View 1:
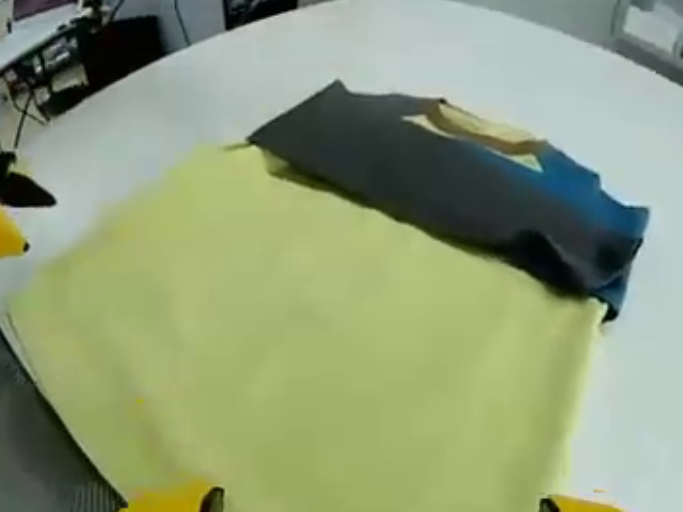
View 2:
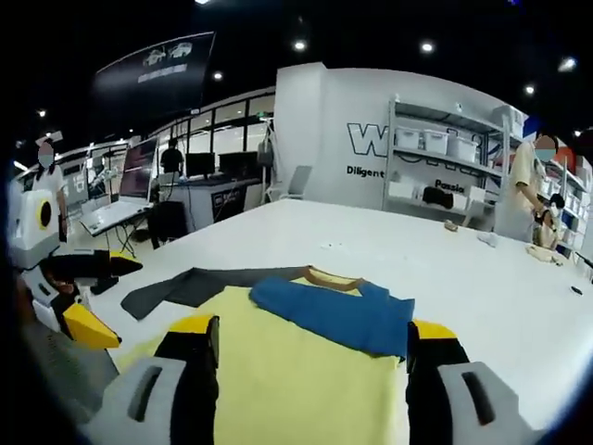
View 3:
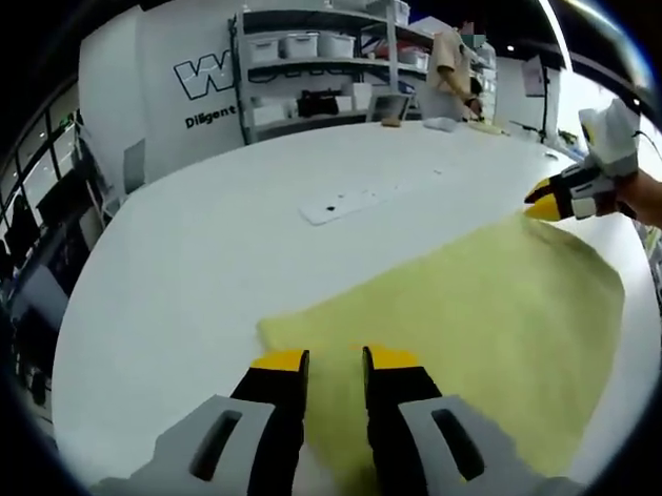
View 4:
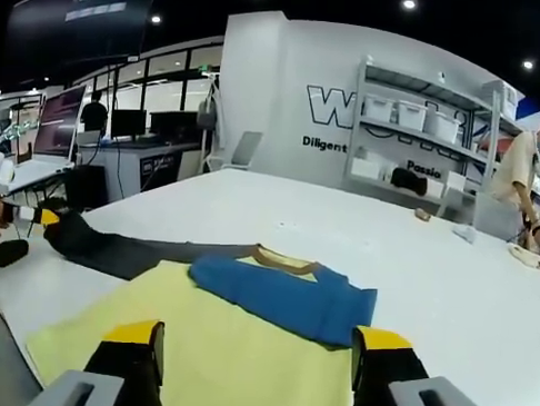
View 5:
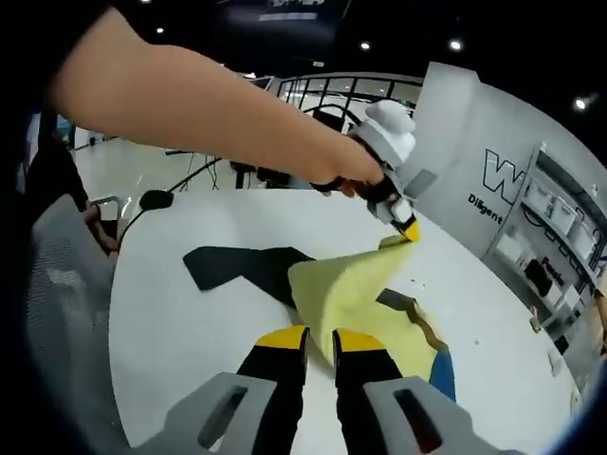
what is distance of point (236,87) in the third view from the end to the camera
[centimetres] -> 166.5
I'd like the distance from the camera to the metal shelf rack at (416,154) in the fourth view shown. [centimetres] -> 234.3
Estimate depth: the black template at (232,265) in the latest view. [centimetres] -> 31.7
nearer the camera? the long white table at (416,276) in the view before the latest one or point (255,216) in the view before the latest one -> long white table at (416,276) in the view before the latest one
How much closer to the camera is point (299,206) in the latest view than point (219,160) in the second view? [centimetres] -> 288.1
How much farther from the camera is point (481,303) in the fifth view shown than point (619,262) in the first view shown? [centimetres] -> 18.9
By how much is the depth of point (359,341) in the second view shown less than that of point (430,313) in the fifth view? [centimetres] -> 10.0
